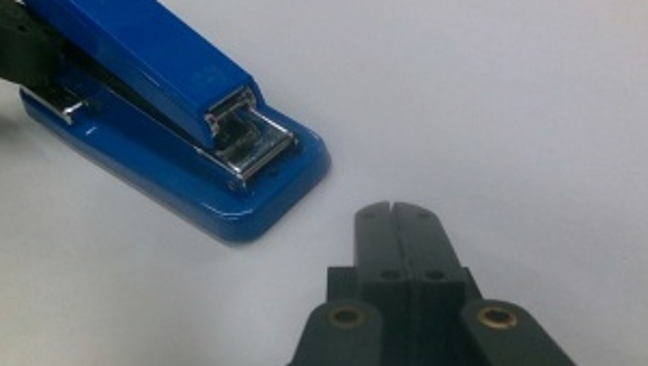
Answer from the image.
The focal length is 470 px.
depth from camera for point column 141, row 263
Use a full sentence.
The depth of point column 141, row 263 is 14.7cm.
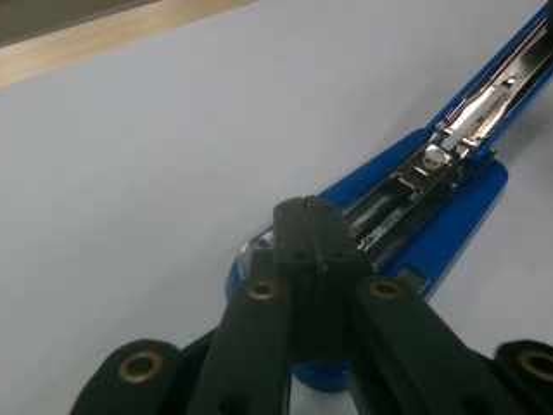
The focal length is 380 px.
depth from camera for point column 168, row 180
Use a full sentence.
The depth of point column 168, row 180 is 17.1cm.
